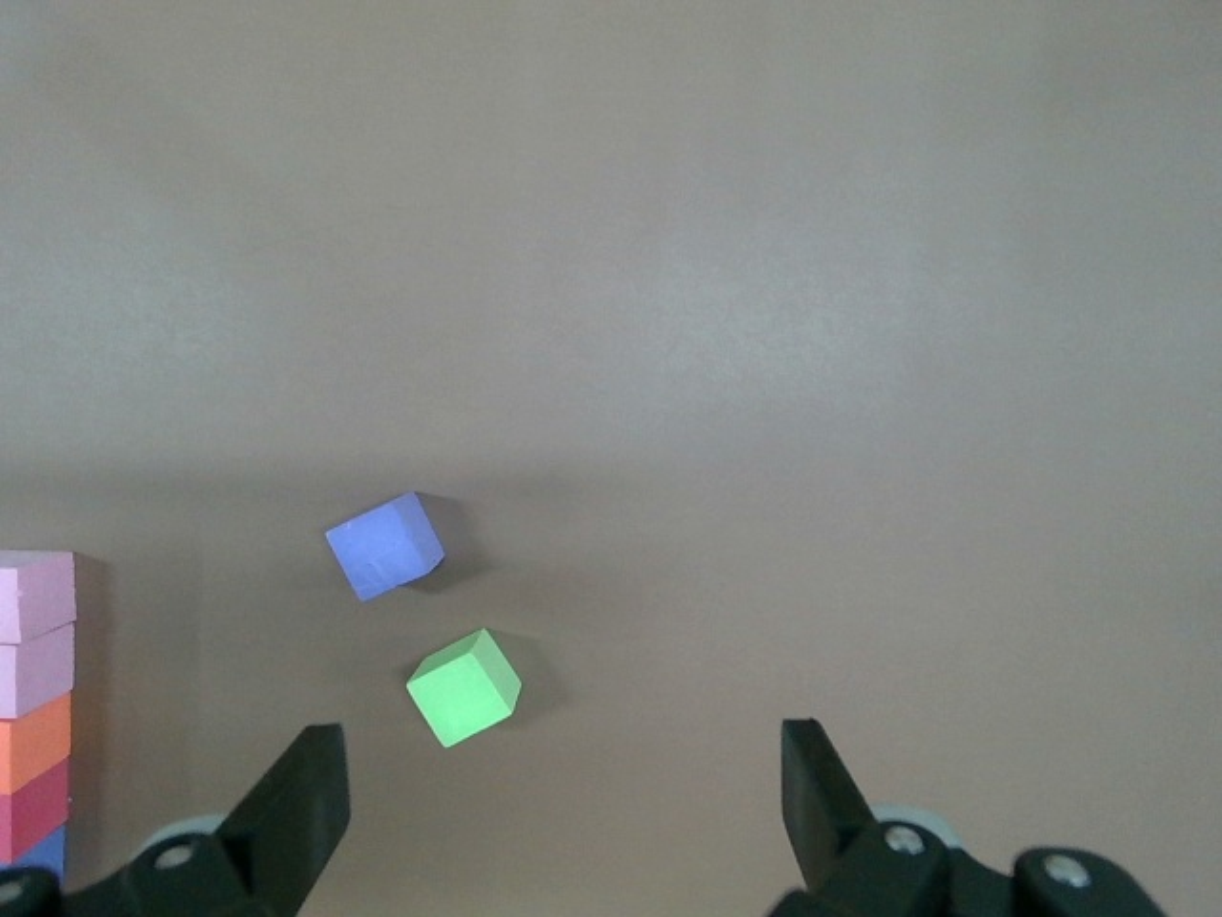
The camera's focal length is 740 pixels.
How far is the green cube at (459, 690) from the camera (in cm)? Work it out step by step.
True size ≈ 7.4 cm
Edge pixels: (424, 713), (507, 662)
Size in the image = √((507 − 424)² + (713 − 662)²) = 97 px
Depth = focal length × true size ÷ size in the image = 740 × 7.4 ÷ 97 = 56.5 cm
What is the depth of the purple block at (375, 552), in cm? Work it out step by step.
True size ≈ 7.1 cm
Edge pixels: (343, 568), (431, 526)
Size in the image = √((431 − 343)² + (568 − 526)²) = 98 px
Depth = focal length × true size ÷ size in the image = 740 × 7.1 ÷ 98 = 53.6 cm
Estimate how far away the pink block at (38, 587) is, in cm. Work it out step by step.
True size ≈ 6.4 cm
Edge pixels: (38, 553), (38, 635)
Size in the image = 635 − 553 = 82 px
Depth = focal length × true size ÷ size in the image = 740 × 6.4 ÷ 82 = 57.8 cm
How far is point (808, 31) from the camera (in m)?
0.56
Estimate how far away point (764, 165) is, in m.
0.57
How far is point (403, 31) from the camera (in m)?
0.57
